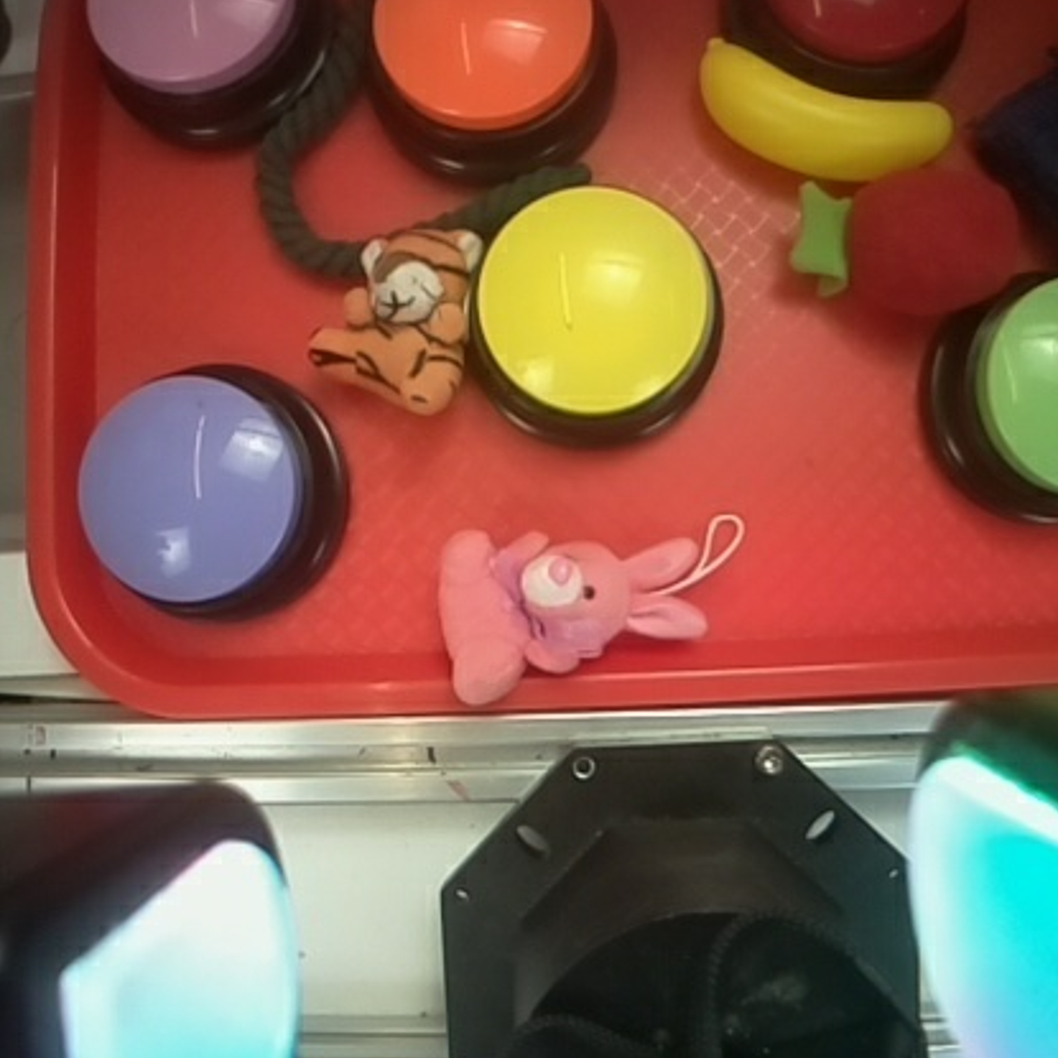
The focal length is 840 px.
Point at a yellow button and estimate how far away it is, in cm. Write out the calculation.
Pixel: (592, 304)
Opposite edges: (556, 435), (636, 195)
Span in pixels = √((636 - 556)² + (435 - 195)²) = 253 px
Physical span ≈ 7.9 cm
Depth = focal length · physical span / span in pixels = 840 · 7.9 / 253 = 26.2 cm
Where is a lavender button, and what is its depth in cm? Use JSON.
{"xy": [200, 485], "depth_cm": 25.8}
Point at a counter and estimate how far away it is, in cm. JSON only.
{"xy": [383, 908], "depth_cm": 28.2}
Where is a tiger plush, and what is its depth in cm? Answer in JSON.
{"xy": [406, 317], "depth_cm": 26.3}
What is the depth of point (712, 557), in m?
0.292
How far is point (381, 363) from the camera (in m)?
0.270
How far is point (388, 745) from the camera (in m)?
0.281
